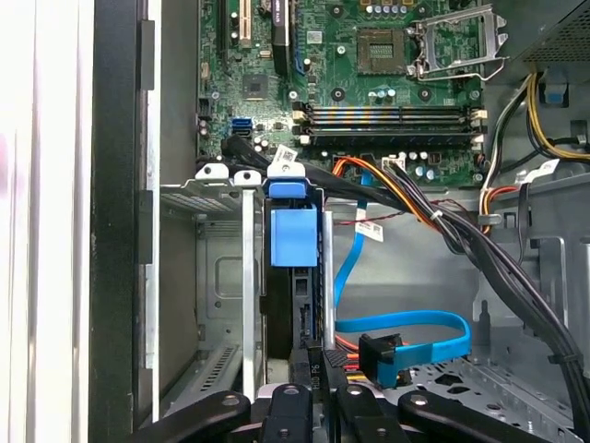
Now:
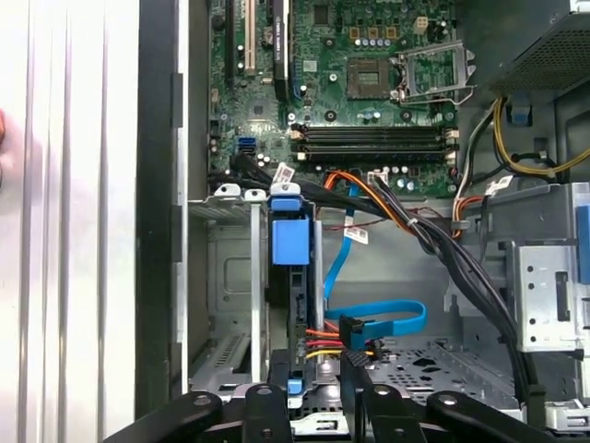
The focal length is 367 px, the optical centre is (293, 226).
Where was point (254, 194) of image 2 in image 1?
[247, 177]
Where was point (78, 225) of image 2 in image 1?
[50, 220]
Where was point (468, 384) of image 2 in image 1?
[508, 411]
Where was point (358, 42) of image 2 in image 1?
[369, 9]
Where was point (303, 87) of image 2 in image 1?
[307, 60]
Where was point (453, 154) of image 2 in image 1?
[480, 137]
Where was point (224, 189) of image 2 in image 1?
[208, 171]
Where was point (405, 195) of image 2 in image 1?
[423, 185]
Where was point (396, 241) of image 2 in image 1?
[413, 238]
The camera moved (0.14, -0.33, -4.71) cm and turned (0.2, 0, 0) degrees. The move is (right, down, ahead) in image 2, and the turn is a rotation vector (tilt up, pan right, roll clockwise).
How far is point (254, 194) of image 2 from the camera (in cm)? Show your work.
Match in image 1: (247, 177)
Lens distortion: small
Without the rotation = (247, 177) rotated by (-0.2, 0, 0) degrees = (247, 178)
Disparity in y = 178 - 194 = -16 px
Pixels from centre = 178 - 226 = -48 px
Depth = (focal length × move down - pixels from centre × move ahead) / disparity = (367 × (-0.33) - (-48) × (-4.71)) / (-16) = (-121.11 - 226.08) / (-16) = -347.19 / (-16) = 21.7 cm
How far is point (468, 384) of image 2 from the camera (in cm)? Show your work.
Match in image 1: (508, 411)
Lens distortion: small
Without the rotation = (508, 411) rotated by (-0.2, 0, 0) degrees = (508, 413)
Disparity in x = 508 - 468 = 40 px
Pixels from centre = 508 - 293 = 215 px
Depth = (focal length × move right - pixels from centre × move ahead) / disparity = (367 × 0.14 - 215 × (-4.71)) / 40 = (51.38 - (-1012.65)) / 40 = 1064.03 / 40 = 26.6 cm
